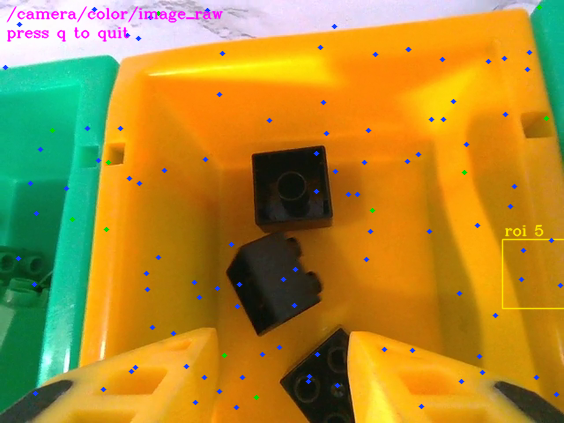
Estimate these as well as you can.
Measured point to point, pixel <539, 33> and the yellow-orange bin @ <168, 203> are 11.7cm apart.
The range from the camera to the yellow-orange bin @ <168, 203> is 11.5cm.
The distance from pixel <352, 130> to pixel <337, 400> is 10.3cm.
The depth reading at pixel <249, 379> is 15.0cm.
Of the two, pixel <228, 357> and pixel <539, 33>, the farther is pixel <228, 357>.
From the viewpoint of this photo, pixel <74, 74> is 10.9cm away.
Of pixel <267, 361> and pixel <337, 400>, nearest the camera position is pixel <337, 400>.
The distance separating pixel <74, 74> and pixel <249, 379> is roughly 13.4cm.
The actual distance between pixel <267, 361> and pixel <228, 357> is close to 1.8cm.
